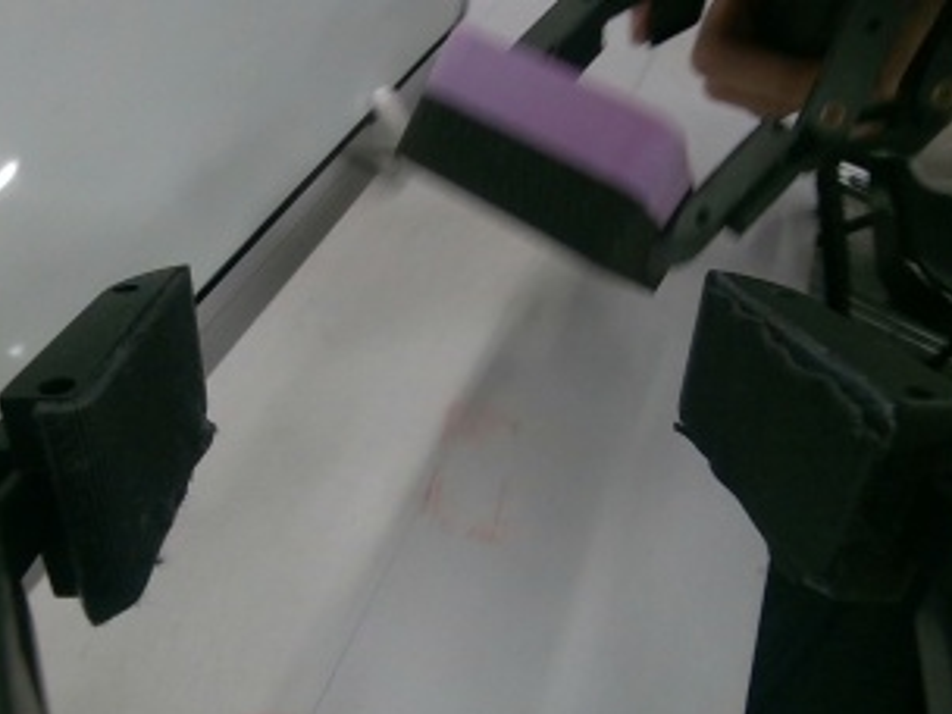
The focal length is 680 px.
### If air were blown at the whiteboard located at (x=10, y=151) from the photo's middle outward, which way would the whiteboard located at (x=10, y=151) be pushed, left or right?
left

### Assuming x increases rightward, does the whiteboard located at (x=10, y=151) have a smaller x-coordinate than the image's centre pixel?
yes

